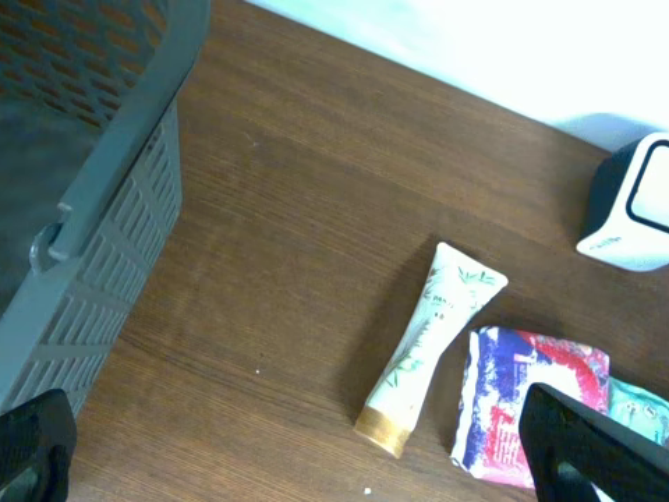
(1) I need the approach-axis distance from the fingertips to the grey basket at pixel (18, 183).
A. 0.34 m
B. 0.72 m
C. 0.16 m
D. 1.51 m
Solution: A
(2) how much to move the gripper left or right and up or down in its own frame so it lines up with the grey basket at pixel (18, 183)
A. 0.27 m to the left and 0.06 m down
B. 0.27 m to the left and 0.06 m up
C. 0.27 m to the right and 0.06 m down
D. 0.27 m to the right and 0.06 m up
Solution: A
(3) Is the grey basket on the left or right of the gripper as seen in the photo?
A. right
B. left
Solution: B
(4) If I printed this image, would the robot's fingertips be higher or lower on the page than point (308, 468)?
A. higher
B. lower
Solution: A
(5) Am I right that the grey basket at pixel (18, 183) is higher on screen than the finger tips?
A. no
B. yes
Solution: B
